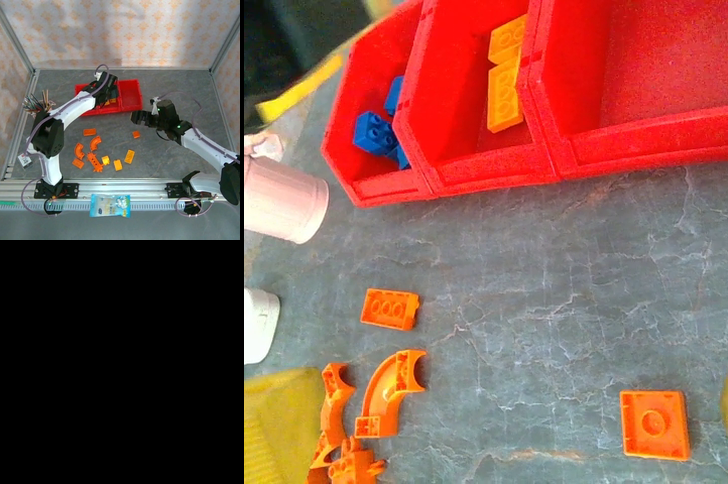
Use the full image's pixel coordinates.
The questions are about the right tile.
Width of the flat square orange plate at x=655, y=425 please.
Approx. 3.3 centimetres
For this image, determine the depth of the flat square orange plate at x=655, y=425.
Approx. 20.6 centimetres
